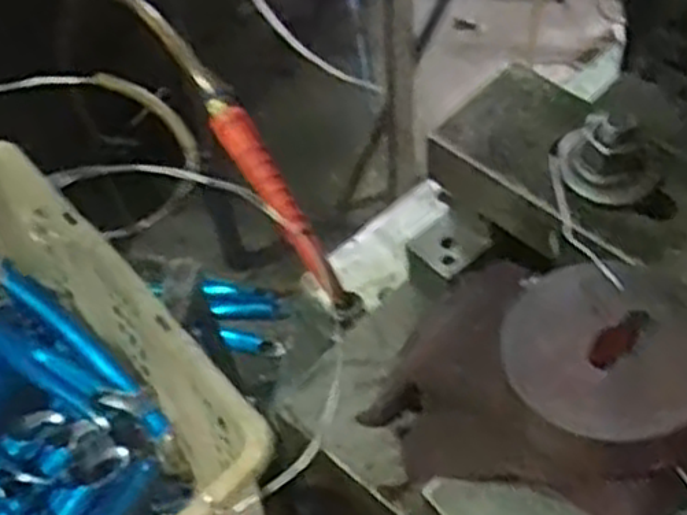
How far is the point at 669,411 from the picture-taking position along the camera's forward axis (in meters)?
0.407

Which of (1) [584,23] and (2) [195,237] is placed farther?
(1) [584,23]

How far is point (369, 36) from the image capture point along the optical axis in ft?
5.098

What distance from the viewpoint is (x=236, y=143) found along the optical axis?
61.7cm

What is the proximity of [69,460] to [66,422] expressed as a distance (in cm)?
3.5

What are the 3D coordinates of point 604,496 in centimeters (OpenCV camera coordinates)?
(12.4, 11.4, 44.5)

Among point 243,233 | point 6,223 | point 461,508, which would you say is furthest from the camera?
point 243,233

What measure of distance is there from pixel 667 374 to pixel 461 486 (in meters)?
0.130

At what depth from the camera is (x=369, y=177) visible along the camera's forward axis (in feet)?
5.246

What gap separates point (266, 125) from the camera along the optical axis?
72.72 inches

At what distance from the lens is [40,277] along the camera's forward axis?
776 millimetres

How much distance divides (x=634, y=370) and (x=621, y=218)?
10.5 cm

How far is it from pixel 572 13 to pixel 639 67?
1.109 metres

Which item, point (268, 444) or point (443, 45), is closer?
point (268, 444)

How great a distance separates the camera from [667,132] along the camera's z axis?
686mm

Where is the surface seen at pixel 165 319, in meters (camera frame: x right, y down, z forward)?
(-0.109, 0.038, 0.585)

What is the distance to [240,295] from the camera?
1.491m

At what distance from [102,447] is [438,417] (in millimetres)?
268

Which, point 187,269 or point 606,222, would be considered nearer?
point 606,222

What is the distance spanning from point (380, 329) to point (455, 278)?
0.219ft

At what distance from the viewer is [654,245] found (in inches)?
19.36

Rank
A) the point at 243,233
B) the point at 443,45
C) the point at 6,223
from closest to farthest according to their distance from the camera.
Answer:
the point at 6,223 < the point at 243,233 < the point at 443,45

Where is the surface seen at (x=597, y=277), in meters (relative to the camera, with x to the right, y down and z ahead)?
(0.126, 0.010, 0.465)
